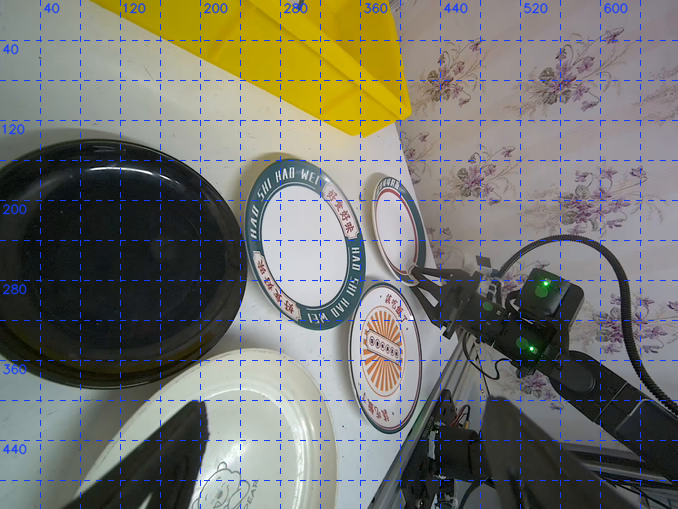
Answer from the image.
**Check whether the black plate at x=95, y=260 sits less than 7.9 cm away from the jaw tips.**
Nope.

